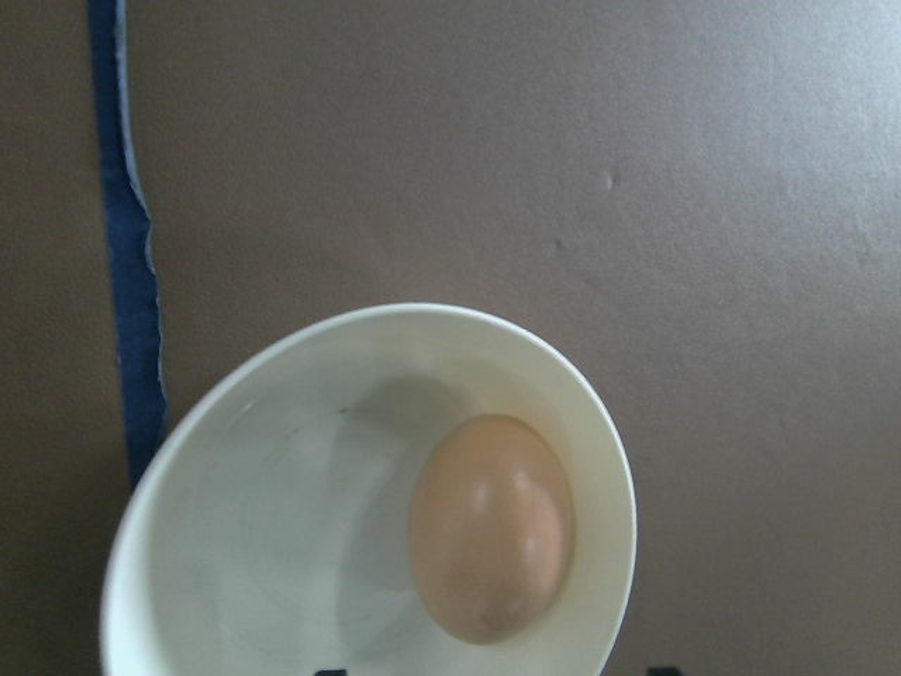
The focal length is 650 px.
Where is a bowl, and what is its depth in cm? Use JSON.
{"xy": [258, 562], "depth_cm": 16.8}
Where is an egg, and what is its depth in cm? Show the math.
Pixel: (489, 538)
Opposite edges: (490, 416), (490, 642)
Apparent span = 642 - 416 = 226 px
Real span ~ 5.6 cm
Depth = focal length * real span / apparent span = 650 * 5.6 / 226 = 16.1 cm
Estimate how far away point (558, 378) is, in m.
0.158
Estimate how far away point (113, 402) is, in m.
0.154
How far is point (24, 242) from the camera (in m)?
0.144
